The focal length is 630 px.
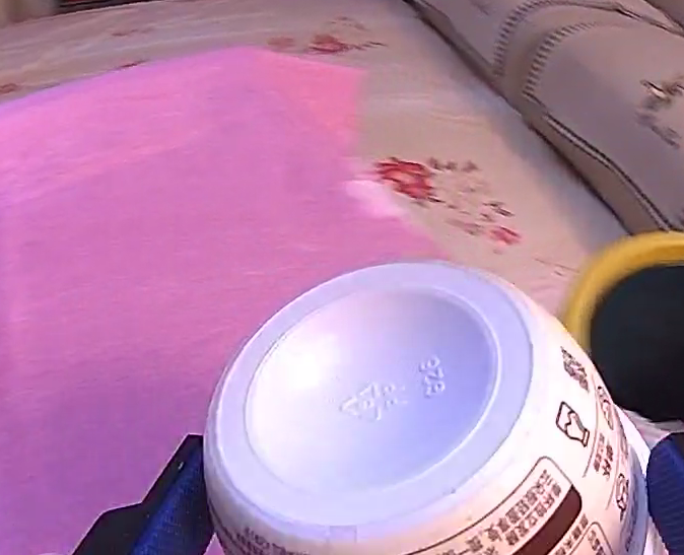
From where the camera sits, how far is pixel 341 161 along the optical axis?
0.317 m

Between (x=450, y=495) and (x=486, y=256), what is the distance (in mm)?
1009

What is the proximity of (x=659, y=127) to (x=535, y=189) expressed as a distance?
30.6cm

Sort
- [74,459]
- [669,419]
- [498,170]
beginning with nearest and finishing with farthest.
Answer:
[74,459], [669,419], [498,170]

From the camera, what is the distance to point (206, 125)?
1.084 feet

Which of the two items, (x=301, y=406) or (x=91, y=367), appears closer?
(x=301, y=406)

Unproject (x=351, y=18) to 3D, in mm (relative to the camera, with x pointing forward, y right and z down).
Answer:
(1887, 14, -828)

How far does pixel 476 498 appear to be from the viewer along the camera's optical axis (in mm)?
80

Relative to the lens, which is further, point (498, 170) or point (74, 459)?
point (498, 170)

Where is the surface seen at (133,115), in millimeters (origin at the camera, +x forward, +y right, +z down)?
(329, -118, -90)

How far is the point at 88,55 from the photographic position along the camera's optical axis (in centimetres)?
169.3

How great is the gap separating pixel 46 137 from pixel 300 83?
15.9 cm

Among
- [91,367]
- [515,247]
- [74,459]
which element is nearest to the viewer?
[74,459]

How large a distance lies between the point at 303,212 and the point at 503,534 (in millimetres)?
225

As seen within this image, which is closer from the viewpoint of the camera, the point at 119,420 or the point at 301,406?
the point at 301,406

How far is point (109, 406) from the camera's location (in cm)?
21.1

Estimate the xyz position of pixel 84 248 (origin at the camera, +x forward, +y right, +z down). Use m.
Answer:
(0.270, -0.118, -0.014)

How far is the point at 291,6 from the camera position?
195.7 cm

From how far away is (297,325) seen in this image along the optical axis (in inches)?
4.46

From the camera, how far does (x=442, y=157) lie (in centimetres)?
128.7

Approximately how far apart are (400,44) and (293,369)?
178.5 centimetres

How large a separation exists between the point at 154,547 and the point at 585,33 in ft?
4.488

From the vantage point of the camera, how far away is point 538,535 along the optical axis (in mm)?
82
